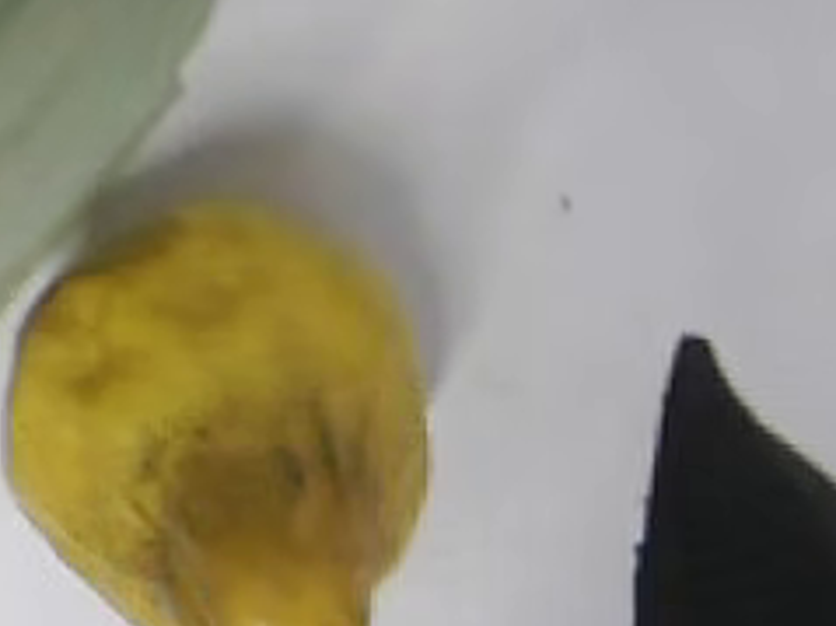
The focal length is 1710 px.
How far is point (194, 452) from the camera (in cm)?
24.4
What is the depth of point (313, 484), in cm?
24.2
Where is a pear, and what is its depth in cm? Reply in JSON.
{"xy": [229, 442], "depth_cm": 24.5}
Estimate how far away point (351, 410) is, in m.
0.25
